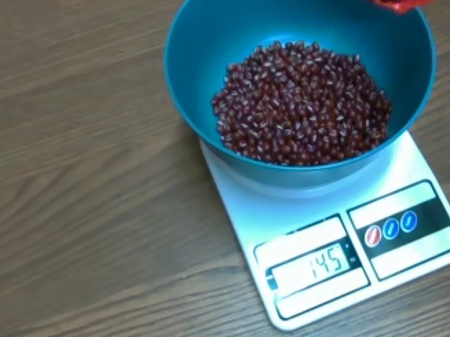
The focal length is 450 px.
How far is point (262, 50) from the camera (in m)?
0.348
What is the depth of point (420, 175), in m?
0.332
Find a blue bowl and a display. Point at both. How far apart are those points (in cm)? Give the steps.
Blue bowl: at (247, 10), depth ≈ 32.9 cm
Display: at (324, 263), depth ≈ 31.5 cm
Offset in the image plane ≈ 19.3 cm
Depth offset = 32.9 − 31.5 = 1.4 cm
Total distance = √(offset in the image plane² + depth offset²) = √(19.3² + 1.4²) = 19.4 cm
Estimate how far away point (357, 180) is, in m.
0.329
